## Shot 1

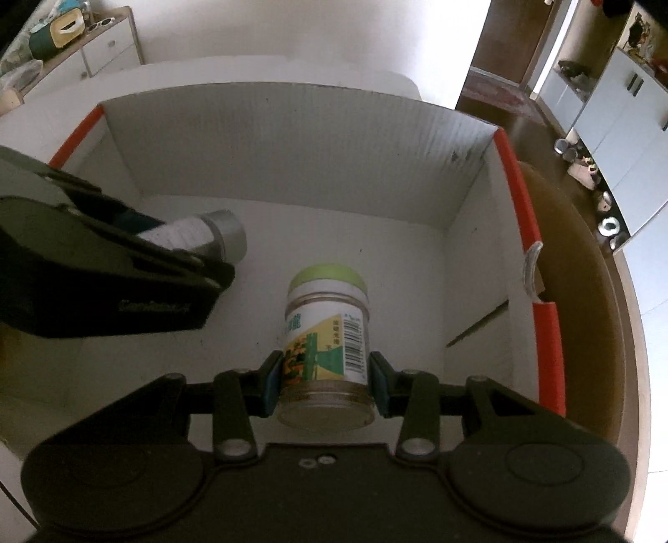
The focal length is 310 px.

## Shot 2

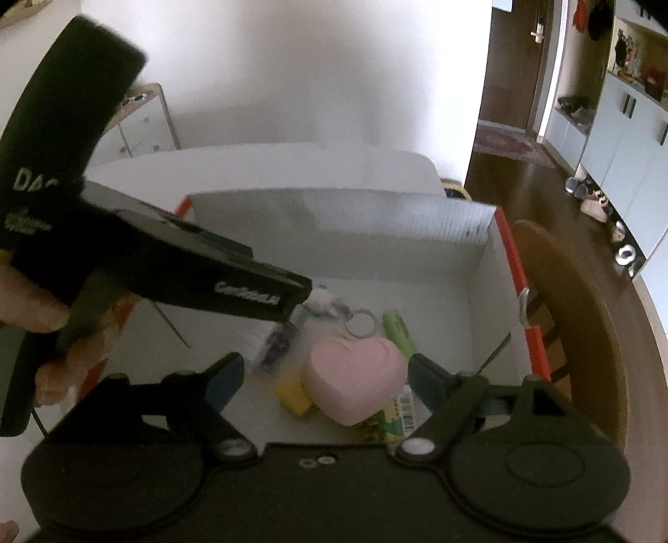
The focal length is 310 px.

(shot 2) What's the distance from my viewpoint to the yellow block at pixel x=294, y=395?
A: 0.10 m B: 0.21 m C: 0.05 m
B
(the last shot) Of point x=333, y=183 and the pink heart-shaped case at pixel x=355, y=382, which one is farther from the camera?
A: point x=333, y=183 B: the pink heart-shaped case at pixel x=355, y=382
A
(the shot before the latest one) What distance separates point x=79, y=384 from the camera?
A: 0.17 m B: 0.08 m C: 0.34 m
A
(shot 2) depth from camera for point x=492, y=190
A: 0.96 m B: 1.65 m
B
